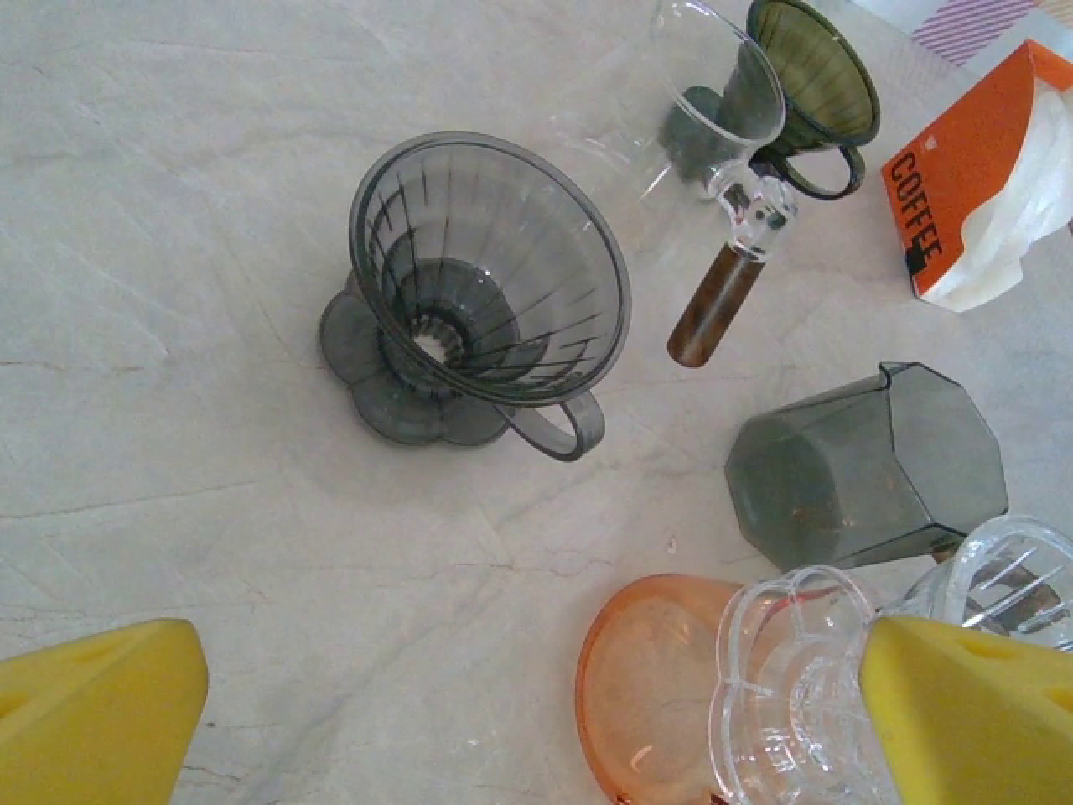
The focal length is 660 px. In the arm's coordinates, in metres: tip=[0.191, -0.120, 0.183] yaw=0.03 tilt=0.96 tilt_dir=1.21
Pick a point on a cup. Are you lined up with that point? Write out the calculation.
Cup: at (872, 470)
Spot straight below the gripper: (300, 675)
Error right in the image: about 0.210 m
Error up in the image: about 0.080 m
Image right, in the arm's axes = (cos(yaw), sin(yaw)) = (cos(0.03), sin(0.03)) = (1.000, 0.030)
Image up, in the arm's axes = (-sin(yaw), cos(yaw)) = (-0.030, 1.000)
Move = error right * image right + error up * image up = 0.210 * (1.000, 0.030) + 0.080 * (-0.030, 1.000) = (0.208, 0.086) m
Target = tip + move = (0.191, -0.120) + (0.208, 0.086) = (0.399, -0.034) m
Length of the move = sqrt(0.208^2 + 0.086^2) = 0.225 m
Lined up (within 0.02 m)? 0.225 >= 0.02, so no
